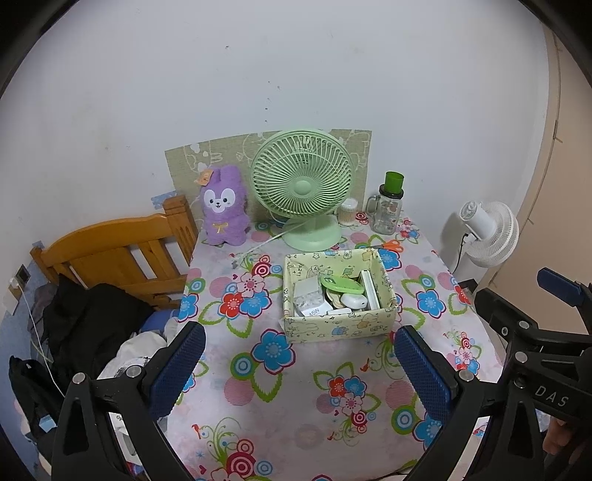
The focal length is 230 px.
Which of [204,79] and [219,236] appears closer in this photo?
[204,79]

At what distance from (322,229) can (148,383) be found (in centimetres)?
61.7

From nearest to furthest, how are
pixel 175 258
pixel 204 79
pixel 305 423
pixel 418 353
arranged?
1. pixel 418 353
2. pixel 305 423
3. pixel 204 79
4. pixel 175 258

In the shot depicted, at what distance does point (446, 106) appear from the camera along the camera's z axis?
1.671 feet

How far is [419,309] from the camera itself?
46.3 cm

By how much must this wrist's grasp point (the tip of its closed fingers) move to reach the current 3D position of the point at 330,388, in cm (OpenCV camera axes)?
(5.7, 19.6, 22.4)

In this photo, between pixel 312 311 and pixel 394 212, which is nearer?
pixel 312 311

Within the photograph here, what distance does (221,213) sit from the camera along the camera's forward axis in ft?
1.902

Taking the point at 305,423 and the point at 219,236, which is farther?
the point at 219,236

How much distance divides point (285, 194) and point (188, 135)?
0.344 meters

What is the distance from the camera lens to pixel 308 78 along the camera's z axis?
1.478 ft

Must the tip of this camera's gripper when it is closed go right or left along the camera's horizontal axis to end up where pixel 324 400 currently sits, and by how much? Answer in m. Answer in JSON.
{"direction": "right", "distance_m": 0.046}

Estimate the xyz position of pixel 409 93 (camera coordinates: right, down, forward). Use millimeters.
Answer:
(333, -494, 488)

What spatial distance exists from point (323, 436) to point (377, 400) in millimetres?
114

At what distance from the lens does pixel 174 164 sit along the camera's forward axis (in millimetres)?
547

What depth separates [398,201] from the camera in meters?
0.579

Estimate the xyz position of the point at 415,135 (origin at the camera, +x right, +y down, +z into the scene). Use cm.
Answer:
(38.1, -40.0, 58.8)

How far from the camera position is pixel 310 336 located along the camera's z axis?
1.307 ft

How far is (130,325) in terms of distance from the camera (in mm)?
675

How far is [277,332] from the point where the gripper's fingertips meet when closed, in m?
0.335

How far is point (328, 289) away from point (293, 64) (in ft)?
1.841

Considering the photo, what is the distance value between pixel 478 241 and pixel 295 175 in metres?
0.799

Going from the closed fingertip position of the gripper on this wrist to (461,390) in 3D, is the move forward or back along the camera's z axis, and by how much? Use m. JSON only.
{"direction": "back", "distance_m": 0.075}

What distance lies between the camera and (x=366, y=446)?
26.8cm

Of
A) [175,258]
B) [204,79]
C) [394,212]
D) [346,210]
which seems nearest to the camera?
[204,79]

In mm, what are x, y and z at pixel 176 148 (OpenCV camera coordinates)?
(-341, -308, 518)

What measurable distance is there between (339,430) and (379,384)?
112 millimetres
